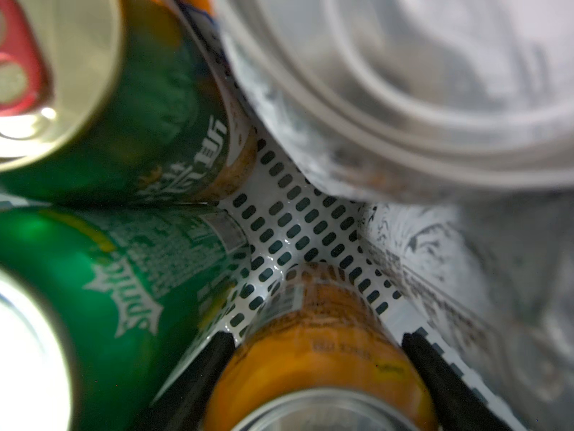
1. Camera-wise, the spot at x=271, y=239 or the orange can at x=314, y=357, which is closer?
That's the orange can at x=314, y=357.
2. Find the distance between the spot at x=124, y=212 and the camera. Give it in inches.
About 3.1 in from the camera.
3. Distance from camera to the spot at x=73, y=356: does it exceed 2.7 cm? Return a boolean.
true
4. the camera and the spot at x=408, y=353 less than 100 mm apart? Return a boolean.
true
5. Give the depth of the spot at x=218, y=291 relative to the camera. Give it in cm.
About 10.5 cm from the camera.
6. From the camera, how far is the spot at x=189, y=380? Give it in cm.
About 6.7 cm from the camera.
